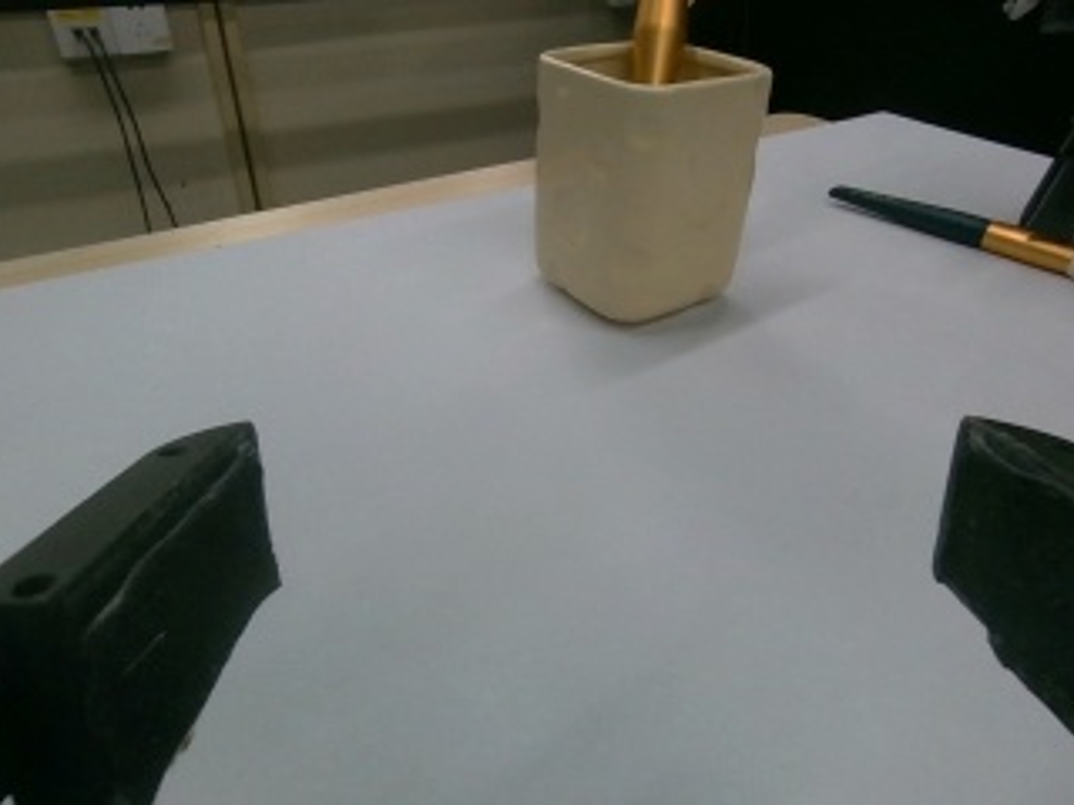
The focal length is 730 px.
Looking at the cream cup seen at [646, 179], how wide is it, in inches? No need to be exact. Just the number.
4
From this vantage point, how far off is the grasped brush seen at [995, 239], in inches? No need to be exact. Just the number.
16
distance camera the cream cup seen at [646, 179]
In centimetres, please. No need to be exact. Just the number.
30
